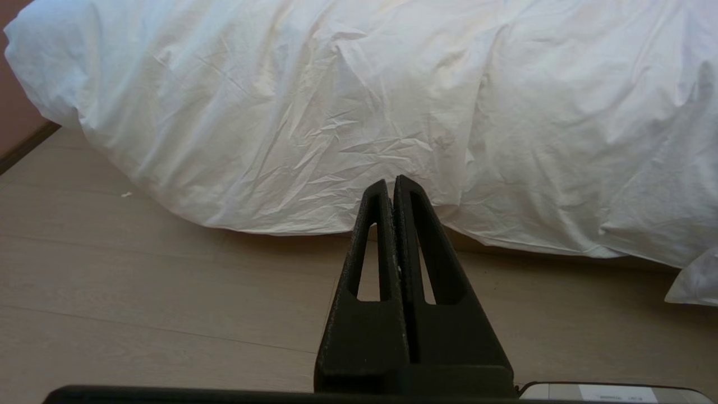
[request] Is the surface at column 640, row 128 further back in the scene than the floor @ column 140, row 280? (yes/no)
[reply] no
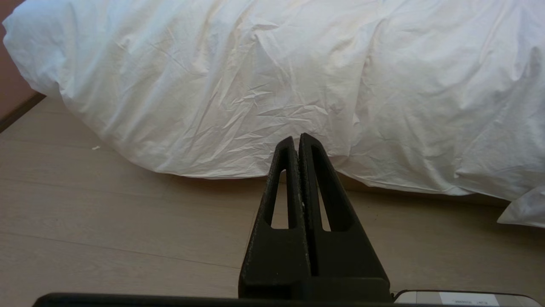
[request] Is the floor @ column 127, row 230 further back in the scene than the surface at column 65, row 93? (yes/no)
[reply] yes
